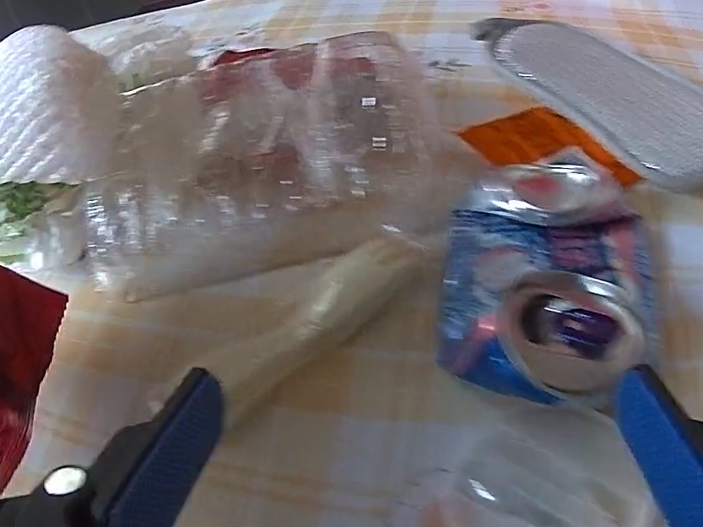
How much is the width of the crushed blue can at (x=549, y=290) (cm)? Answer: 9
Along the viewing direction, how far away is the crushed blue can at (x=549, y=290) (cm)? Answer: 18
